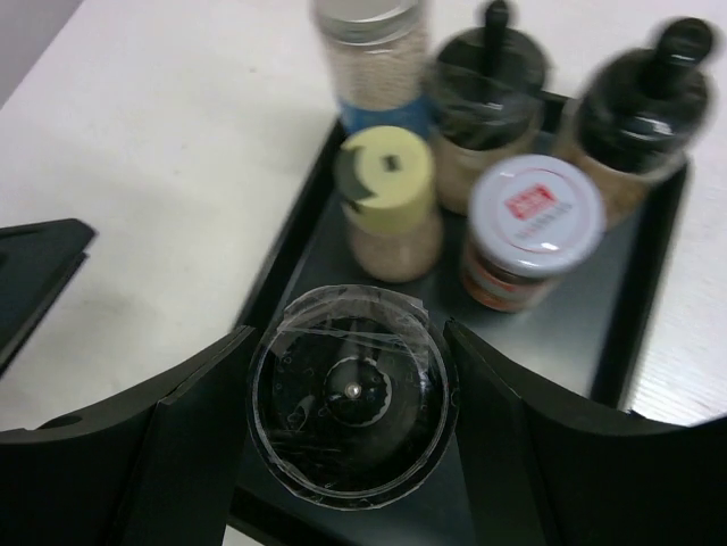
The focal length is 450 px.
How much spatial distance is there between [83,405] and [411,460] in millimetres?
302

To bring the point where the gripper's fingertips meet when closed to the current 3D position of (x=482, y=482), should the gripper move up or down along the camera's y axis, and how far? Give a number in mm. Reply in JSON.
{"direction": "down", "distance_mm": 28}

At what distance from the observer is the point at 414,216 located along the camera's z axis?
232mm

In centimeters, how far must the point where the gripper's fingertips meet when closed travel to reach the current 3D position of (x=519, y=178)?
13.0

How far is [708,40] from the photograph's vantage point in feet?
0.588

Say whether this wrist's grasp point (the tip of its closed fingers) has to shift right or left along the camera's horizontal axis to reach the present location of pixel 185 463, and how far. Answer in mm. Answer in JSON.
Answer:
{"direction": "left", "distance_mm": 31}

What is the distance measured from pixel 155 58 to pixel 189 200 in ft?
0.521

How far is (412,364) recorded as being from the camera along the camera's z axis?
0.121 meters

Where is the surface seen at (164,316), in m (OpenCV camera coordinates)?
(-0.150, 0.030, 0.332)

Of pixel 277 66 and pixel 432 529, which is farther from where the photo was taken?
pixel 277 66

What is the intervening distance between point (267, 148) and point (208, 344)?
162mm

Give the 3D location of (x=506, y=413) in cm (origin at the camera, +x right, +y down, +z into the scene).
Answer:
(2.7, 2.6, 8.5)

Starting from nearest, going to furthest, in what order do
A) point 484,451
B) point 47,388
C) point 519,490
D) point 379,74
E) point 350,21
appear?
point 519,490
point 484,451
point 350,21
point 379,74
point 47,388

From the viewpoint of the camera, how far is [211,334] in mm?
323

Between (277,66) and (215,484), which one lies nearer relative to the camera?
(215,484)

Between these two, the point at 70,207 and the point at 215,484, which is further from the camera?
the point at 70,207

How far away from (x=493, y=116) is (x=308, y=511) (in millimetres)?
254

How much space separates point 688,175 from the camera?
0.935ft

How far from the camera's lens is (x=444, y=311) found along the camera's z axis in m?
0.304

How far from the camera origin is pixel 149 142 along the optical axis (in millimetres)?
381

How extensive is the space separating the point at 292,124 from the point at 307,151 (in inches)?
1.19

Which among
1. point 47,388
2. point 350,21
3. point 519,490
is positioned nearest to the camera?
point 519,490

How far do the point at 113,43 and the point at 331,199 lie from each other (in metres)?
0.283

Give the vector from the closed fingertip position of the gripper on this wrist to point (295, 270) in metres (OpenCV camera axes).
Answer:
(-0.046, -0.024, 0.176)

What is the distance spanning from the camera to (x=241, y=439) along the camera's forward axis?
0.126 metres

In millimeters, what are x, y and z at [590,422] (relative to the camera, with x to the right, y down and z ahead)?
(34, 22, 67)

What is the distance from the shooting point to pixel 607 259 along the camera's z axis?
0.300 meters
